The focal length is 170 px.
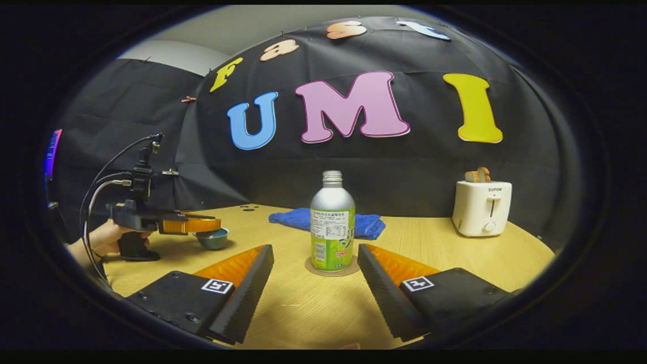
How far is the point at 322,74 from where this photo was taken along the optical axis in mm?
505

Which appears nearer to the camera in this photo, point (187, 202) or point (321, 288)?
point (321, 288)

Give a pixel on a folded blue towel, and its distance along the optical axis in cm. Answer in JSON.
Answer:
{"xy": [367, 226], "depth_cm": 42.4}

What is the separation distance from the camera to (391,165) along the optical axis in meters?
0.525

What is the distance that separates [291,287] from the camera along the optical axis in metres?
0.203

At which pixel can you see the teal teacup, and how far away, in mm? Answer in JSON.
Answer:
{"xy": [214, 239], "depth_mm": 288}

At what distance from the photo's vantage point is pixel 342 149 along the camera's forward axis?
567mm

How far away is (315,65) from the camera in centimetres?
49.9

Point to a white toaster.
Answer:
(481, 207)

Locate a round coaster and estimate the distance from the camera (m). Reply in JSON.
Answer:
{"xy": [348, 271], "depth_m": 0.251}

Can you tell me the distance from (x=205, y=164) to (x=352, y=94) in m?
0.740

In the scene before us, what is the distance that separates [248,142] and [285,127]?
196 mm

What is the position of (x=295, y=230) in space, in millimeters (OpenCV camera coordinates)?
(-82, 158, 474)

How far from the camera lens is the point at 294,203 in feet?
2.269

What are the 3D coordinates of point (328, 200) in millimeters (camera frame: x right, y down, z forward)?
(7, 30, 249)

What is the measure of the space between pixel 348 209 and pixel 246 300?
205 millimetres

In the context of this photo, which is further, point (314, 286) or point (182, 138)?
point (182, 138)

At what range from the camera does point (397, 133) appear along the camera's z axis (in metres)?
0.490

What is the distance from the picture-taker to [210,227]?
0.938 feet

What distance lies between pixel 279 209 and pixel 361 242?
1.415ft
